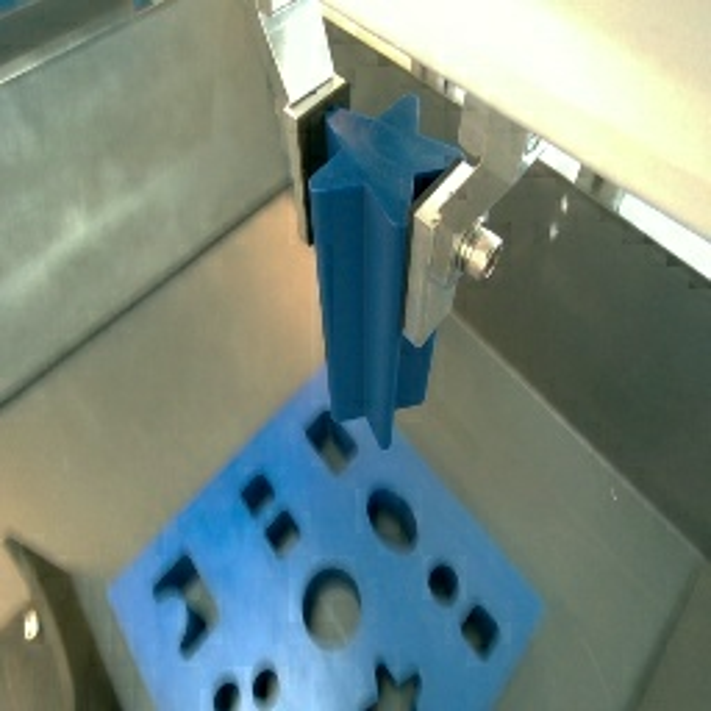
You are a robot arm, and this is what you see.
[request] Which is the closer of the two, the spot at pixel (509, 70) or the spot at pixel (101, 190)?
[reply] The spot at pixel (509, 70).
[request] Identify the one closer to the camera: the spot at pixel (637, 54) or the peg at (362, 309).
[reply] The spot at pixel (637, 54).
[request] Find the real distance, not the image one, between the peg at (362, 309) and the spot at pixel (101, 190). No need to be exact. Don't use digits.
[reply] Four hundred thirteen millimetres.
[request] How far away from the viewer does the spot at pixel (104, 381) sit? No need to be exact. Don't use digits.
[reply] Four hundred fifty-five millimetres.
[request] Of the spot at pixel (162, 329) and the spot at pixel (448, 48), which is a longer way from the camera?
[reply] The spot at pixel (162, 329).
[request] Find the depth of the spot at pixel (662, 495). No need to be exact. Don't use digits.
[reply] Three hundred sixty-eight millimetres.
